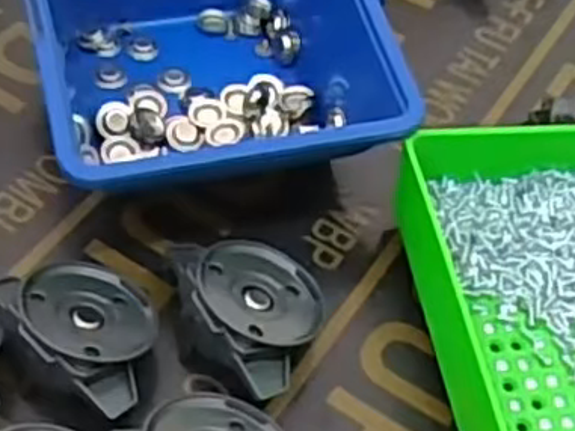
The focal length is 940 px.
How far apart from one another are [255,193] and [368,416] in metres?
0.10

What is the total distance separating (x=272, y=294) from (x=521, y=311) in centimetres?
8.1

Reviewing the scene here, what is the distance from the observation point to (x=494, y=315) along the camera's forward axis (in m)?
0.30

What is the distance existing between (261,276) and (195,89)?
10.5 centimetres

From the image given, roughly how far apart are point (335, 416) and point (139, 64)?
0.563 ft

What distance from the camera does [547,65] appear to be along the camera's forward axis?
0.41 metres

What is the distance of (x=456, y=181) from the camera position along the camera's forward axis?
1.088 ft

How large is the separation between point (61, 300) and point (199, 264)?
44mm

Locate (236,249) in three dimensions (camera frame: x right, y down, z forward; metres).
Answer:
(-0.017, 0.011, 0.300)

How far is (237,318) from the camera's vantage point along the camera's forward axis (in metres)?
0.28

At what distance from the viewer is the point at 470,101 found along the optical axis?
1.274 feet

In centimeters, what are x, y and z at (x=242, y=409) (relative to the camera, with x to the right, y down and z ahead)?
(-1.3, 5.7, 27.4)

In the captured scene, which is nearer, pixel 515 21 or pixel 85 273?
pixel 85 273

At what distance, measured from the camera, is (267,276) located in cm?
30.0

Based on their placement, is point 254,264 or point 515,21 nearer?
point 254,264

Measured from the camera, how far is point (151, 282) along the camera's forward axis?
31.3cm

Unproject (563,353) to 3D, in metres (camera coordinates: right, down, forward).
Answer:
(0.086, 0.044, 0.297)

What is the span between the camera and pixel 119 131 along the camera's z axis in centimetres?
34.6

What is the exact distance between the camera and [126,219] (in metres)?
0.33

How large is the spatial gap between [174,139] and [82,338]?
103 millimetres
